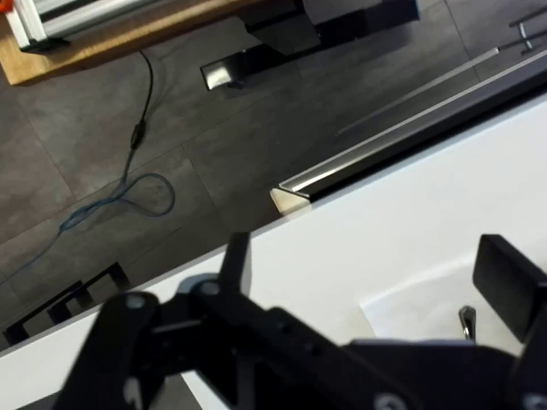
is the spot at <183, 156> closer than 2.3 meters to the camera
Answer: Yep
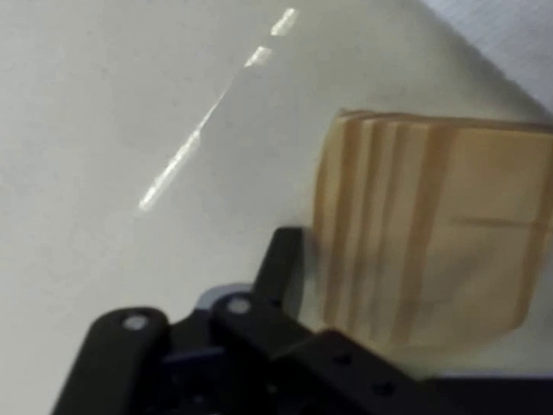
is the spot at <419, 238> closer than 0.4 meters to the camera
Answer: Yep
